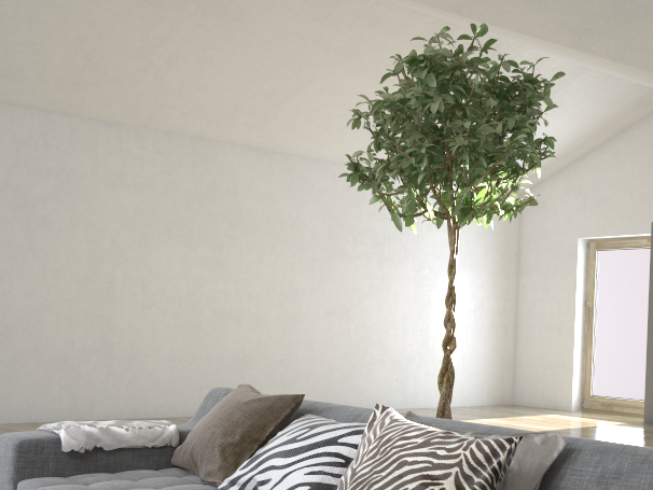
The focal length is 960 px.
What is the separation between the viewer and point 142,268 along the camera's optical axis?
9344 millimetres

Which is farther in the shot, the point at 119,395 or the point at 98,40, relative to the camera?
the point at 119,395

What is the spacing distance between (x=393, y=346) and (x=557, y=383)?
2.26m

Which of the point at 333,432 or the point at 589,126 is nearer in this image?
the point at 333,432

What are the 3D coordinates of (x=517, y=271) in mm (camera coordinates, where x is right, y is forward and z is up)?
(2514, 12447, -350)

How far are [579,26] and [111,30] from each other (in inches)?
147

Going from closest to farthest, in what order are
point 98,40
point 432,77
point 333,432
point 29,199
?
point 333,432
point 432,77
point 98,40
point 29,199

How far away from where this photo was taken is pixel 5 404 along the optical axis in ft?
27.9

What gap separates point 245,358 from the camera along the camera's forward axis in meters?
9.95

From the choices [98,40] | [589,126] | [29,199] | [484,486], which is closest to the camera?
[484,486]

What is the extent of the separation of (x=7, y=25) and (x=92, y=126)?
5.05 ft

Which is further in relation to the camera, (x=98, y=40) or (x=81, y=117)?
(x=81, y=117)

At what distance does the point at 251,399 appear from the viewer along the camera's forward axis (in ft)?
10.8

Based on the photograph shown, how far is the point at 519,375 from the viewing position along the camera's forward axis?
12261mm

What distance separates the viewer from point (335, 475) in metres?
2.74

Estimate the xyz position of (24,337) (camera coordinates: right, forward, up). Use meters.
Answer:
(-2.65, 8.65, -0.83)

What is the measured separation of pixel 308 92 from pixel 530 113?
6141mm

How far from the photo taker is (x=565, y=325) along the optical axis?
38.5ft

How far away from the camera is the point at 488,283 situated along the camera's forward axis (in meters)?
12.1

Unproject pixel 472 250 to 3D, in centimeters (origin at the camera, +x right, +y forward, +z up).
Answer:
(184, 1197, -7)

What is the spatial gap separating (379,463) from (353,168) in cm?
143

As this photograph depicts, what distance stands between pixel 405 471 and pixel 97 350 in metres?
7.16

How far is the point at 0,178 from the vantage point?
8621 millimetres
